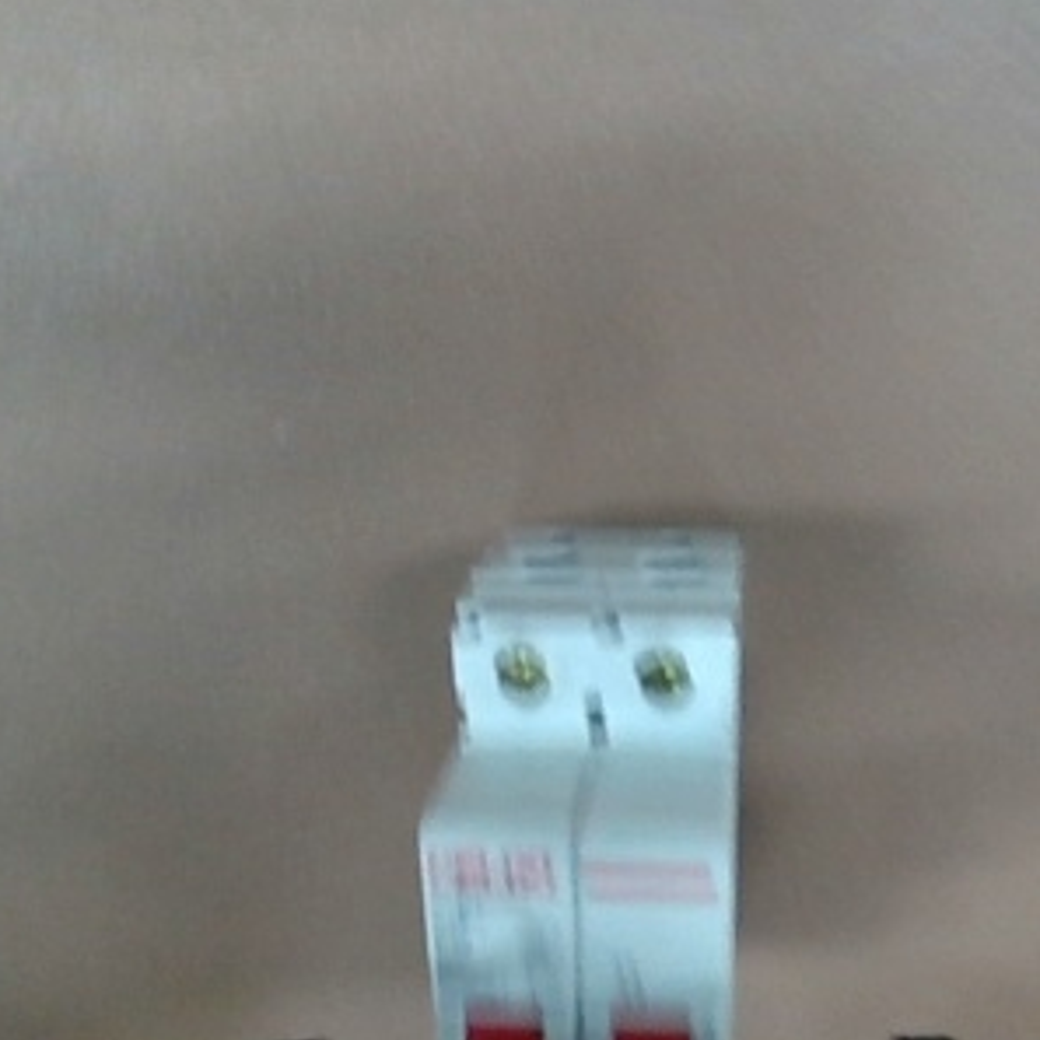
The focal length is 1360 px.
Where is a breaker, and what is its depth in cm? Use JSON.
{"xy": [586, 859], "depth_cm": 15.6}
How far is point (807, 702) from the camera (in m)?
0.22
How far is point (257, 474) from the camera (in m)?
0.21
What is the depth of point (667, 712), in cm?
17.2
